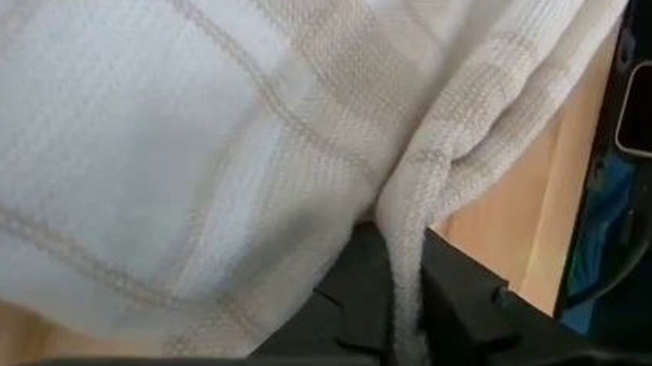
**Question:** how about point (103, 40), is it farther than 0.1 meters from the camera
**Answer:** No

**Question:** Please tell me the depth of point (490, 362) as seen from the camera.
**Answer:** ~0.055 meters

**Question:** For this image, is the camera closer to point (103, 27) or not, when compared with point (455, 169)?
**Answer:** Yes

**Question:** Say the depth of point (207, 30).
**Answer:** ~0.088 meters

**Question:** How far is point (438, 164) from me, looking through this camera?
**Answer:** ~0.107 meters

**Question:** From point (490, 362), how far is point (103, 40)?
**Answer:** ~0.069 meters

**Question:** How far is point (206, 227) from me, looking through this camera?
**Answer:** ~0.094 meters

